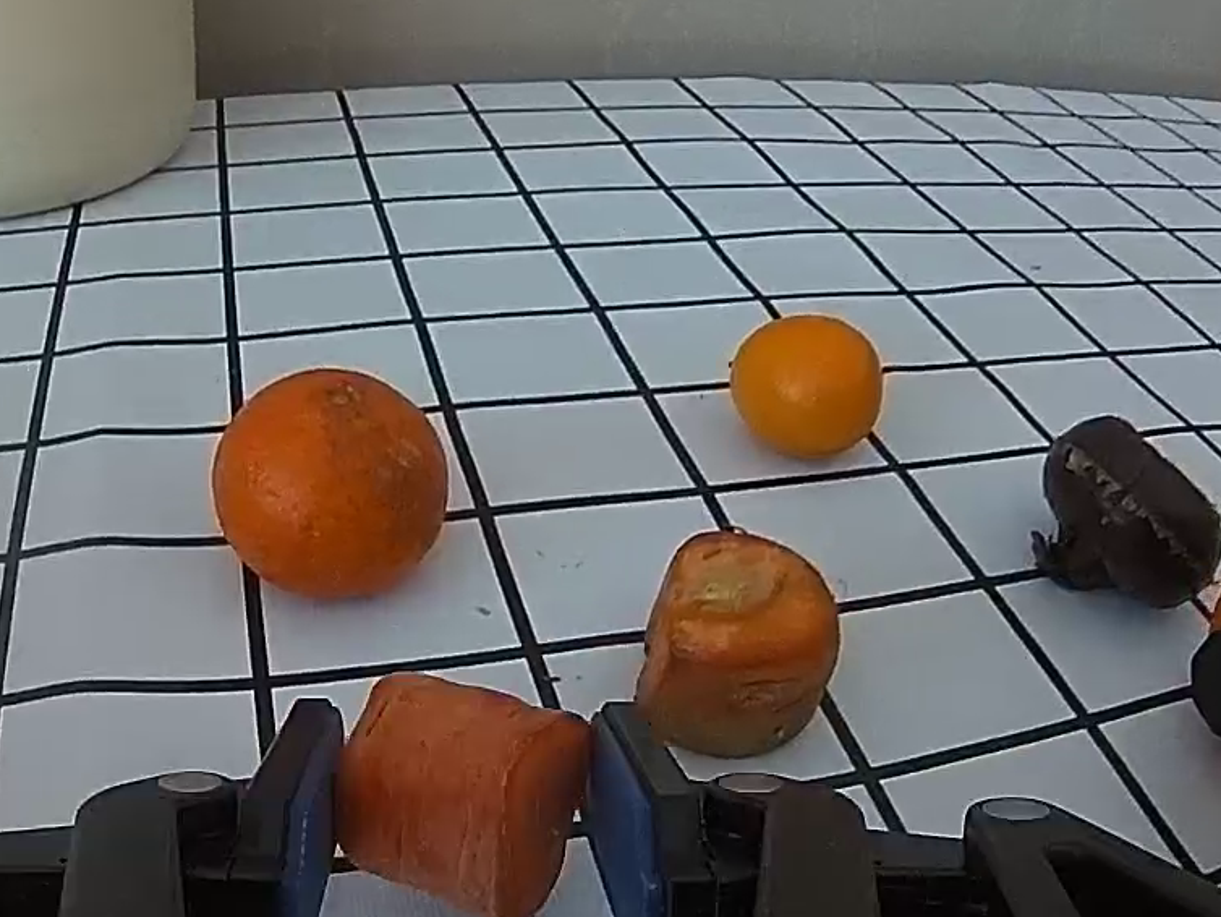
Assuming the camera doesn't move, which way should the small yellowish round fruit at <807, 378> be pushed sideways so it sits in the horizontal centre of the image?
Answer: left
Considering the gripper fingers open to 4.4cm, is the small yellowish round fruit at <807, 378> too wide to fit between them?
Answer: no
